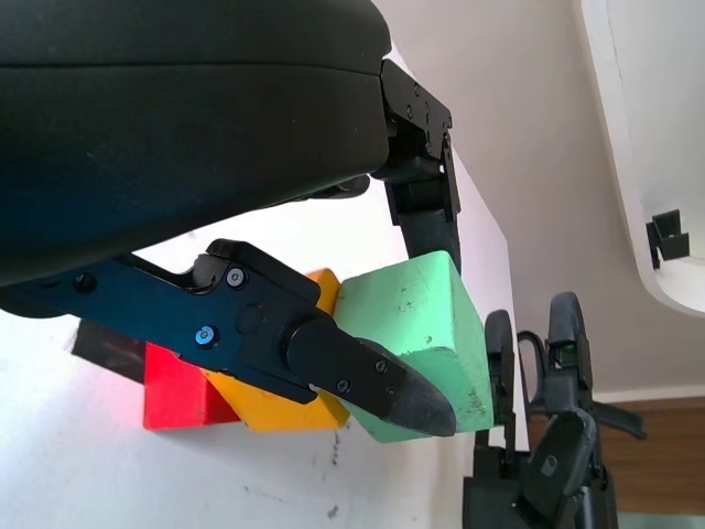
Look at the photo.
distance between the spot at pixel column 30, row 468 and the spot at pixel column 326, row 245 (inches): 8
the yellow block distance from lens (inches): 6
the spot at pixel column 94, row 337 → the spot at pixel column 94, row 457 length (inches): 2
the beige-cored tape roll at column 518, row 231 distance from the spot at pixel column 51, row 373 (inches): no beige-cored tape roll visible
